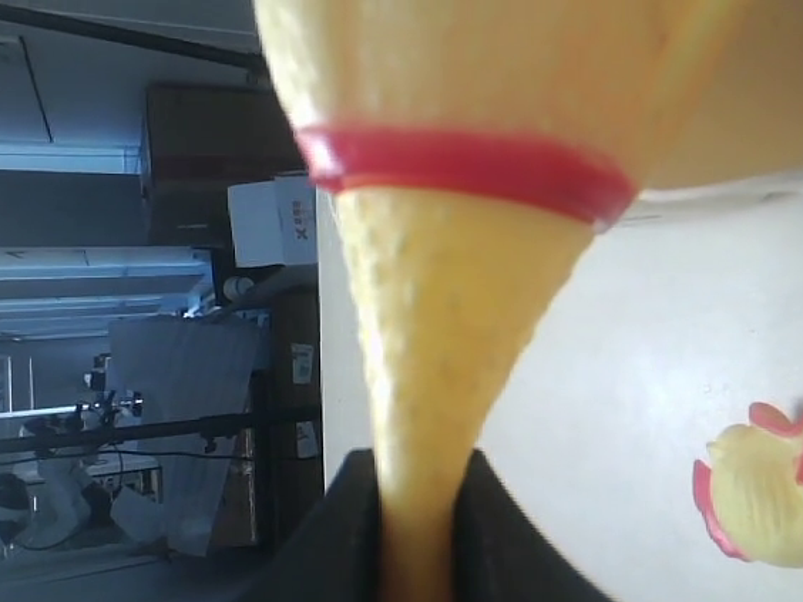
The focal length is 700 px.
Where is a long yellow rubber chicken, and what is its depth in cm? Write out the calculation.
Pixel: (782, 498)
Edges: (783, 413), (783, 565)
Apparent size = 565 - 413 = 152 px
True size ≈ 5.4 cm
Depth = focal length * true size / apparent size = 700 * 5.4 / 152 = 24.9 cm
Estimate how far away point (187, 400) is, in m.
1.892
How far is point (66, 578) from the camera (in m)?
2.124
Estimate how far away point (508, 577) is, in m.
0.077
